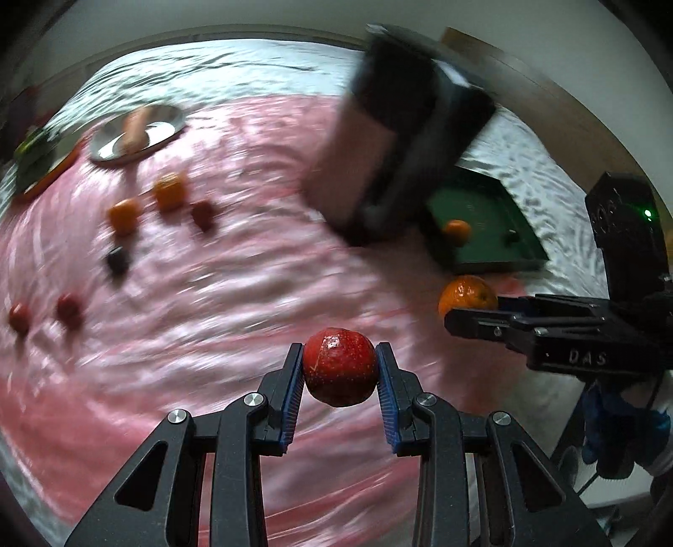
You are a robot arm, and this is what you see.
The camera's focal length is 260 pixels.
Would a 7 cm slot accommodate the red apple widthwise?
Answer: Yep.
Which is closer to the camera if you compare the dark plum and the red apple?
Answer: The red apple, it seems.
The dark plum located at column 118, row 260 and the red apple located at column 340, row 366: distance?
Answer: The distance is about 23.4 cm.
